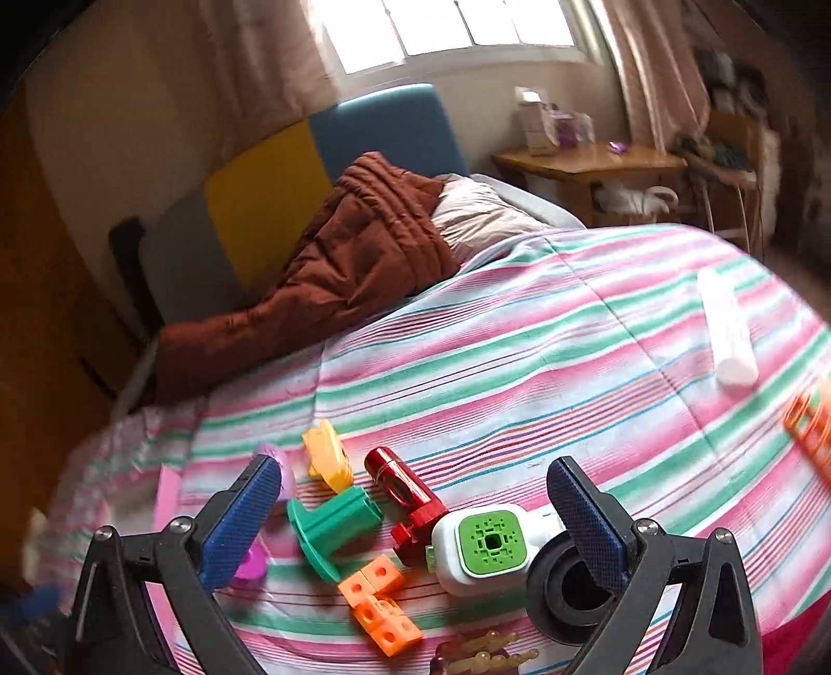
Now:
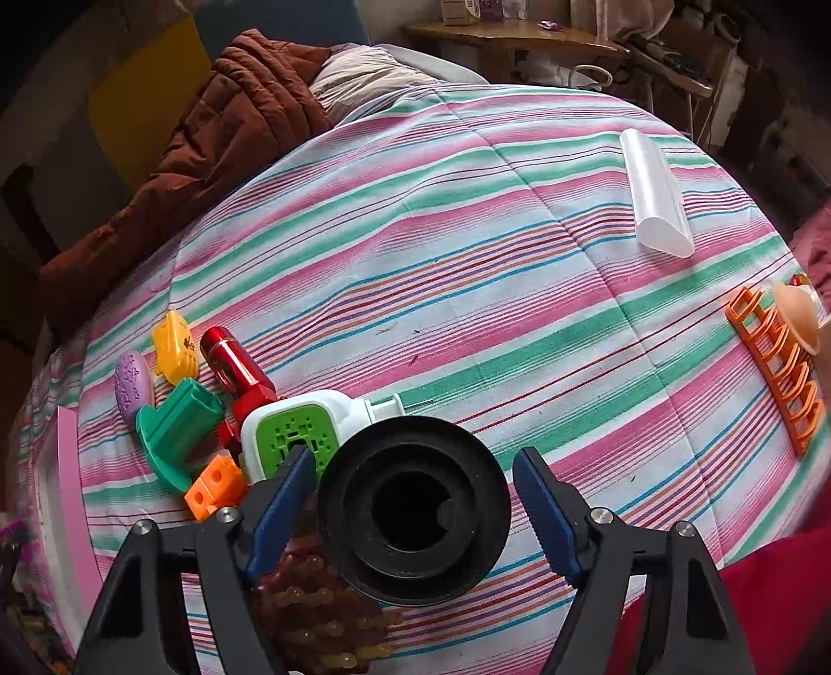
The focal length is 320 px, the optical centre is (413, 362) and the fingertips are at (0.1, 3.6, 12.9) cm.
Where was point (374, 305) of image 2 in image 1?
[525, 443]
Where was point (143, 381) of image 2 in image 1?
[288, 475]
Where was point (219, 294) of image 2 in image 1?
[374, 415]
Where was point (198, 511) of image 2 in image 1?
[354, 599]
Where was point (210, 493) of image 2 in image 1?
[371, 585]
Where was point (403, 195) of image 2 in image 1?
[540, 348]
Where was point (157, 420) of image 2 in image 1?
[317, 516]
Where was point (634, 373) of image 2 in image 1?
[715, 486]
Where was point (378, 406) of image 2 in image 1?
[551, 516]
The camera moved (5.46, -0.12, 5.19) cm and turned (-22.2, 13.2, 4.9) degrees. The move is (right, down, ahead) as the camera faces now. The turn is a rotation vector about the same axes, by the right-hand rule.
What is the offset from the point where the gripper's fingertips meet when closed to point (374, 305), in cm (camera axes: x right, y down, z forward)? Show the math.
In image 1: (525, 443)
Lens distortion: too large to triangulate
Depth by eye ≈ 19.2 cm
Right of the camera = (x - centre x) * depth / focal length = (374 - 413) * 19.2 / 320 = -2.3 cm
Down from the camera = (y - centre y) * depth / focal length = (305 - 362) * 19.2 / 320 = -3.4 cm
Offset = (right, down, depth) - fingertips = (-2.3, -3.4, 19.2) - (0.1, 3.6, 12.9) = (-2.4, -7.0, 6.3) cm
Between the fingers? no
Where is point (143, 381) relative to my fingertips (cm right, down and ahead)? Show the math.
In image 1: (288, 475)
Lens distortion: too large to triangulate
Depth by eye ≈ 18.6 cm
Right of the camera ≈ -21.4 cm
Down from the camera ≈ 1.5 cm
Offset = (right, down, depth) - fingertips = (-21.4, 1.5, 18.6) - (0.1, 3.6, 12.9) = (-21.5, -2.1, 5.7) cm
Between the fingers? no
